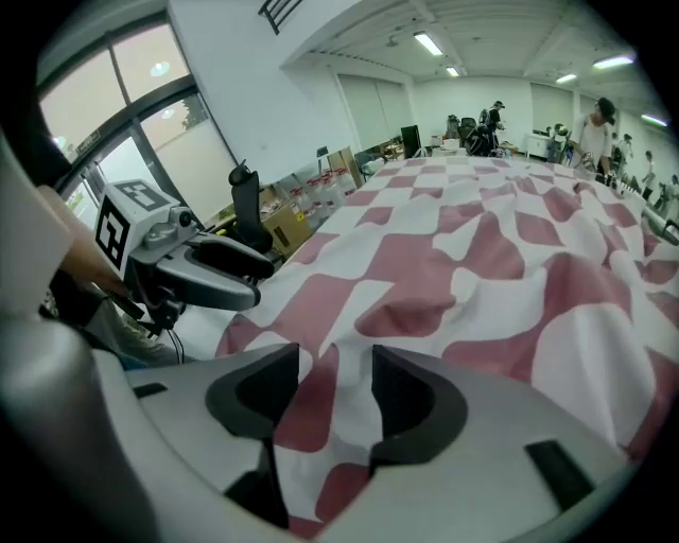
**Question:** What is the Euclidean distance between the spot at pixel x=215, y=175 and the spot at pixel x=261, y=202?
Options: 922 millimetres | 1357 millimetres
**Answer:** 922 millimetres

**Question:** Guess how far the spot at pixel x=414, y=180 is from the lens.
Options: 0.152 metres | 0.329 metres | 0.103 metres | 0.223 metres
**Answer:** 0.329 metres

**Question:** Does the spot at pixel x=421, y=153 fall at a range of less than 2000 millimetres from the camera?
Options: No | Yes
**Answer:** No

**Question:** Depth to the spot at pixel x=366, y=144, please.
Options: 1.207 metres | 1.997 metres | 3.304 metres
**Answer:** 3.304 metres

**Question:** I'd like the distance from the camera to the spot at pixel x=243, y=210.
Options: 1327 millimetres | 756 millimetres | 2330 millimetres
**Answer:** 1327 millimetres

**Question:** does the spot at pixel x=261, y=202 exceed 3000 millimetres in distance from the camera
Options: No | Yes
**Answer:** No

